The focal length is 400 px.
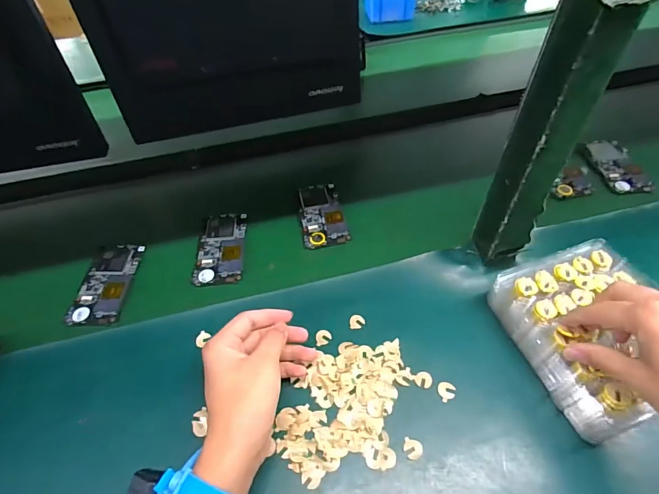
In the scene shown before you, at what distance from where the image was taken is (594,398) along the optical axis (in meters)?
0.36

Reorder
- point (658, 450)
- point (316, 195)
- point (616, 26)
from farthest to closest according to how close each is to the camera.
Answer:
point (316, 195)
point (658, 450)
point (616, 26)

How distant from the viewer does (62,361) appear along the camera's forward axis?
41.9 cm

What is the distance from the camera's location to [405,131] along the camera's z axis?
86.1 cm

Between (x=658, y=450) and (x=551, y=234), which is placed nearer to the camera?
(x=658, y=450)

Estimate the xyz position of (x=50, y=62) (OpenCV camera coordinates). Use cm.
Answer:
(-36.9, -24.4, 52.5)

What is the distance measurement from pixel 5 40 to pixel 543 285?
686 millimetres

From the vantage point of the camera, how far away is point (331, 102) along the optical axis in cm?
66.3

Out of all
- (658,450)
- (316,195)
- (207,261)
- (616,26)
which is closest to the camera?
(616,26)

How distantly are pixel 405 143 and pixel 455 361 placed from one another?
22.43 inches

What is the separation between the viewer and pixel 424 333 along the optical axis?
0.45 meters

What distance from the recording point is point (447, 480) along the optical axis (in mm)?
364

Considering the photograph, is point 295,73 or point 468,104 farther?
point 468,104

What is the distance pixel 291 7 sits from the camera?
55.7 cm

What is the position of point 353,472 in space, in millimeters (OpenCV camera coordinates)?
(23, 211, 371)

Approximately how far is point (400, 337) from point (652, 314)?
22.8 centimetres

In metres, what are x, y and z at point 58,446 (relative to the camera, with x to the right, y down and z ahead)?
(-0.273, 0.200, 0.399)

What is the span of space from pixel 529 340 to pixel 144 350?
1.367 feet

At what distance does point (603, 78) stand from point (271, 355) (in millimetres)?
356

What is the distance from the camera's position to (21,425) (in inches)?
15.55

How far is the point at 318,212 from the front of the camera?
0.59 m

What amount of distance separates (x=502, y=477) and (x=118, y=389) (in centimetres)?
39.5

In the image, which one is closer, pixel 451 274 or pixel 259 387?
pixel 259 387
